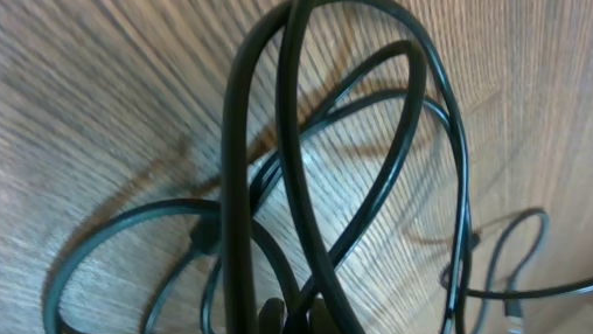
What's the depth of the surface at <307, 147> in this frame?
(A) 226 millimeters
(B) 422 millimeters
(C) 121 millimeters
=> C
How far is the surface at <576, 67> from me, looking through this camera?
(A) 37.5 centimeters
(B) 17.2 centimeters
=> B
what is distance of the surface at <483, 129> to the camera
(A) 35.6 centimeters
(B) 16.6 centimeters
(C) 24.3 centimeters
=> B
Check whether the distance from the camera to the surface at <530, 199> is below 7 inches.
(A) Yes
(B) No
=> B
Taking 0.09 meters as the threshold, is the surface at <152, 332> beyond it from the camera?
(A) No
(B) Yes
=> B
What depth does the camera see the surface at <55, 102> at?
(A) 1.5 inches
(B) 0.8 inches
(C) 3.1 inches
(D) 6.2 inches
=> C
